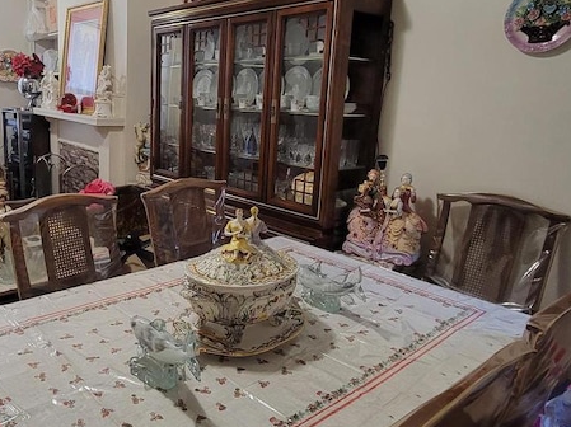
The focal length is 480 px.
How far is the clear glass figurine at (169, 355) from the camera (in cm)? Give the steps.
Edge pixels: (164, 320), (165, 393)
True size ≈ 15.6 cm
Size in pixels = √((165 - 164)² + (393 - 320)²) = 73 px
Depth = focal length · true size / size in pixels = 480 · 15.6 / 73 = 102.6 cm
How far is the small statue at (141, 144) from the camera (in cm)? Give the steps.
Edge pixels: (142, 123), (142, 172)
True size ≈ 36.8 cm
Size in pixels = 172 - 123 = 49 px
Depth = focal length · true size / size in pixels = 480 · 36.8 / 49 = 360.5 cm
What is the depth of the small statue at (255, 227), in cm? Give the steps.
Edge pixels: (252, 206), (257, 244)
True size ≈ 10.1 cm
Size in pixels = √((257 - 252)² + (244 - 206)²) = 38 px
Depth = focal length · true size / size in pixels = 480 · 10.1 / 38 = 127.6 cm
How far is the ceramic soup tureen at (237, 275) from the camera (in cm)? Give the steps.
Edge pixels: (241, 210), (241, 358)
True size ≈ 35.8 cm
Size in pixels = 358 - 210 = 148 px
Depth = focal length · true size / size in pixels = 480 · 35.8 / 148 = 116.1 cm
